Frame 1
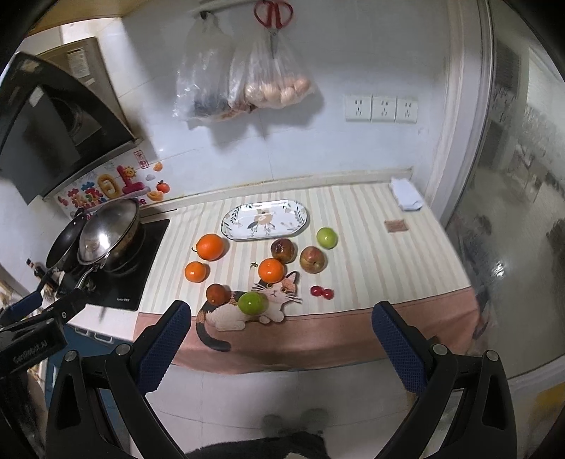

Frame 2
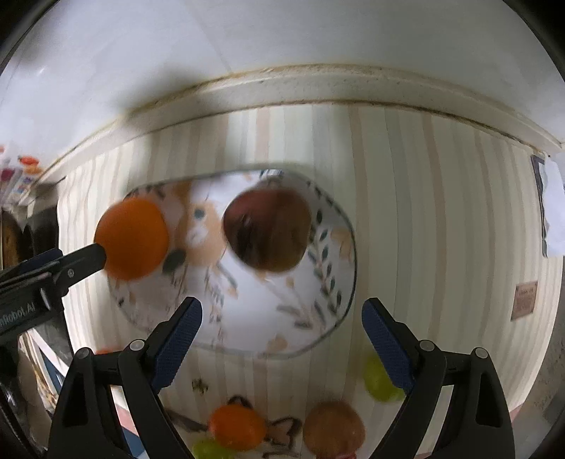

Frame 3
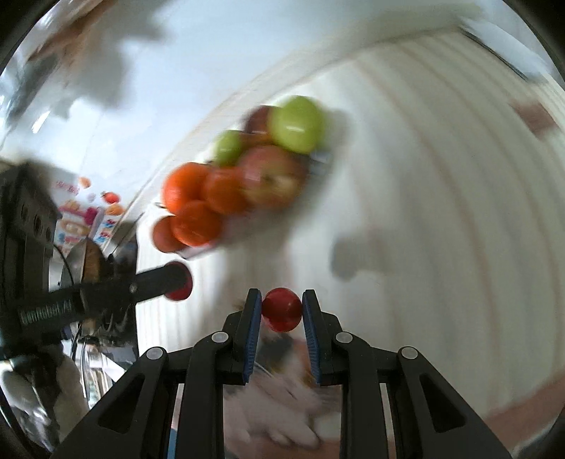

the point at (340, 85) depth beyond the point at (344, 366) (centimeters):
18
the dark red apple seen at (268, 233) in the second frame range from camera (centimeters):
13
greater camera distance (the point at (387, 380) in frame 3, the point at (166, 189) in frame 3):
point at (166, 189) in frame 3
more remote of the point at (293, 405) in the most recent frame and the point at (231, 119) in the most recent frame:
point at (231, 119) in the most recent frame
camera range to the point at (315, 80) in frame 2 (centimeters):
16
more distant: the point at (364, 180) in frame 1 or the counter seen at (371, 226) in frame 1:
point at (364, 180) in frame 1
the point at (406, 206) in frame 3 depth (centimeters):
17
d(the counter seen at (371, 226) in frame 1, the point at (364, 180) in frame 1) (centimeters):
23
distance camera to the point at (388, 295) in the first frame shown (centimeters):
48
